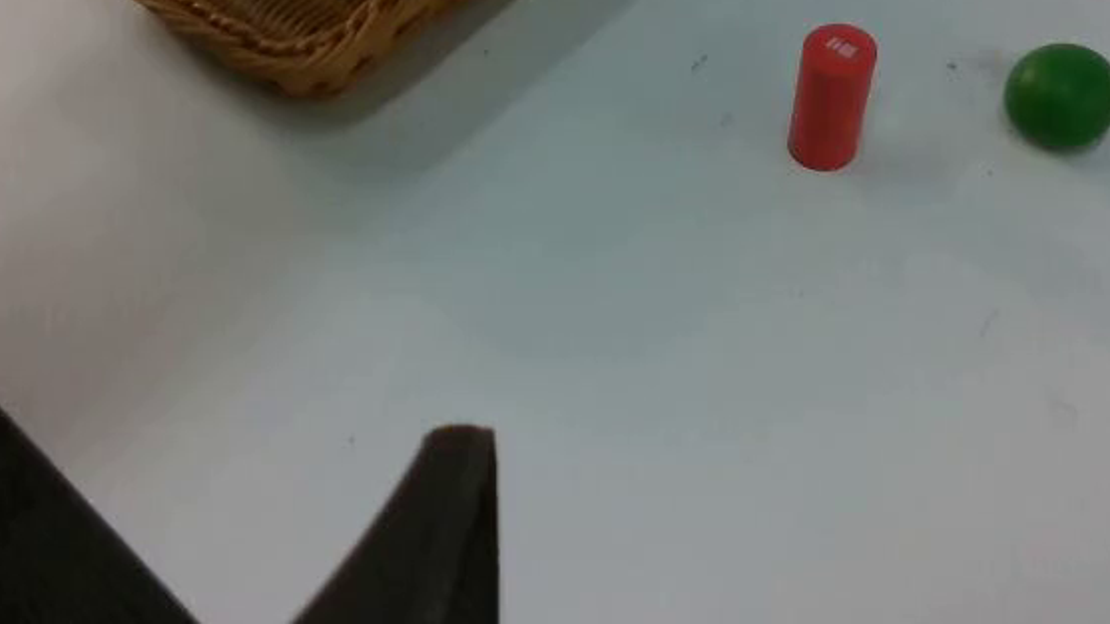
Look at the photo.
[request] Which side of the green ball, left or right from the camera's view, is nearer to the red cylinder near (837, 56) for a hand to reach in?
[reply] left
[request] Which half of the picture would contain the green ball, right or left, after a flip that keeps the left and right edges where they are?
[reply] right
